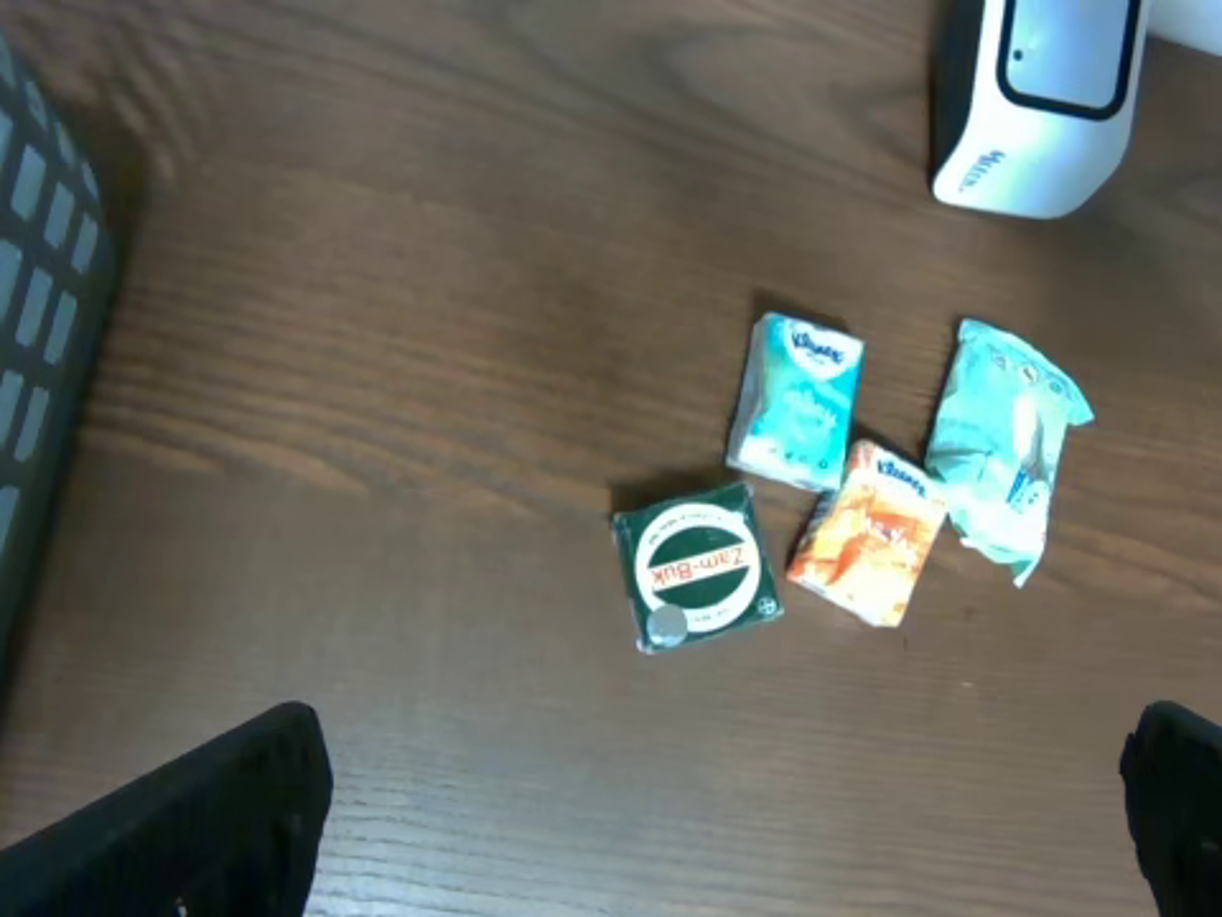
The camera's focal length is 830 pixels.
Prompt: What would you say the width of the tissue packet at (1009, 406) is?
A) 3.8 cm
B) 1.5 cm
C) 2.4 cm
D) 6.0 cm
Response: D

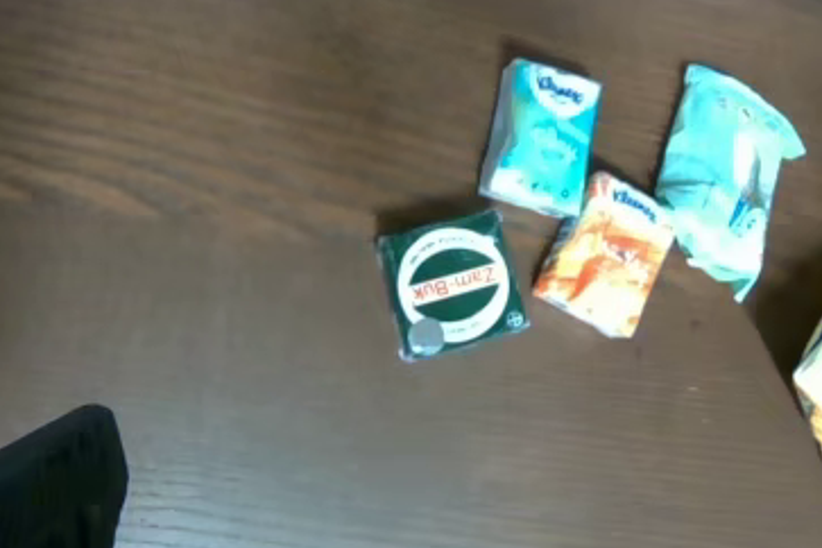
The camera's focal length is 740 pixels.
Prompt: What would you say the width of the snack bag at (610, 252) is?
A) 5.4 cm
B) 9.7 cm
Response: A

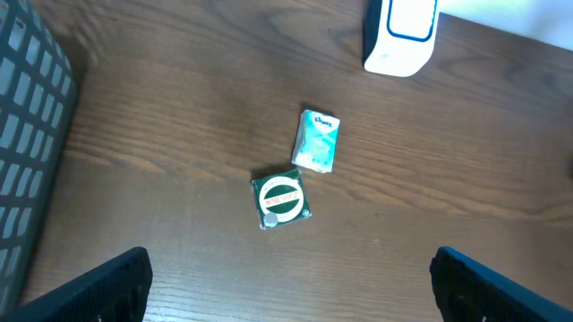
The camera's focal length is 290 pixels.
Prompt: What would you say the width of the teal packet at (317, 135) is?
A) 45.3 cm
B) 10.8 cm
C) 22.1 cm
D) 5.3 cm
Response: D

